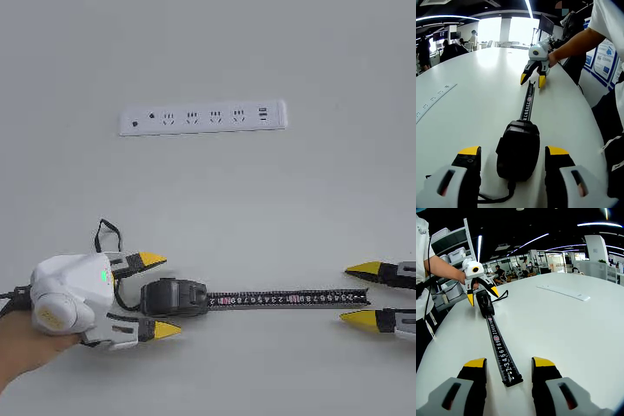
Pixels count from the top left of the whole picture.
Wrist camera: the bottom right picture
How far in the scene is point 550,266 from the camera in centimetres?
510.1

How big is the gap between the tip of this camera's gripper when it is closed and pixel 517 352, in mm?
27

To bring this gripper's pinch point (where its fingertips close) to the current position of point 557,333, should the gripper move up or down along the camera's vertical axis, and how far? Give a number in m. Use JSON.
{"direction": "up", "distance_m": 0.024}

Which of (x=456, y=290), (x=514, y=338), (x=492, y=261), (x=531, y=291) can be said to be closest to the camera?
(x=514, y=338)

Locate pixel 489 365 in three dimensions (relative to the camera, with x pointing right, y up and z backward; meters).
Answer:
(-0.049, -0.091, -0.130)

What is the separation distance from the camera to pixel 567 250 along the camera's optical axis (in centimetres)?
467.3

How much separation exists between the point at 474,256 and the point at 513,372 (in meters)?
1.338

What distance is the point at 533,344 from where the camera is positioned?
159 millimetres

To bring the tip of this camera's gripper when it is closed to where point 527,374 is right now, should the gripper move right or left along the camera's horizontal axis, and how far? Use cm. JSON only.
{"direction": "right", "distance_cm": 2.3}

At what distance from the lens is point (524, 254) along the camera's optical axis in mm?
5332

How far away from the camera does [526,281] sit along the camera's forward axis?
0.699m

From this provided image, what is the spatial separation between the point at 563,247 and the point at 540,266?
248.7cm

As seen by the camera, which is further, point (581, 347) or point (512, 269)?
point (512, 269)

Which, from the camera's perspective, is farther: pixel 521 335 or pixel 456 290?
pixel 456 290

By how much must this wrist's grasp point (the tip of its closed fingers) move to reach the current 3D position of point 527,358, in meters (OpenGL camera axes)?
(0.023, -0.009, -0.012)

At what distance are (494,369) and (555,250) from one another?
7050 mm

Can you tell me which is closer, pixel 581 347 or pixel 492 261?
pixel 581 347

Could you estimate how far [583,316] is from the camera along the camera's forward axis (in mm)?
194

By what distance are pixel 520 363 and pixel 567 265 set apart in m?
6.369

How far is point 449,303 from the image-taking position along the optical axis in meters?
1.092

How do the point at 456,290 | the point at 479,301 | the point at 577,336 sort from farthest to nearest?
the point at 456,290 > the point at 479,301 > the point at 577,336

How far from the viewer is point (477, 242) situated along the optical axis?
271.3cm

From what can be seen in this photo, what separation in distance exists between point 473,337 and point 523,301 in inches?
8.75

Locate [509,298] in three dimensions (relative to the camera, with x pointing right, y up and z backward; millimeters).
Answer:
(-48, 63, -417)

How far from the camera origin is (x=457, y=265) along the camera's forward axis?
1.015 metres

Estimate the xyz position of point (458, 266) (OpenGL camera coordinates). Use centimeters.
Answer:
(-98.2, 77.0, -111.0)

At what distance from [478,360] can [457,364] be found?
9.9cm
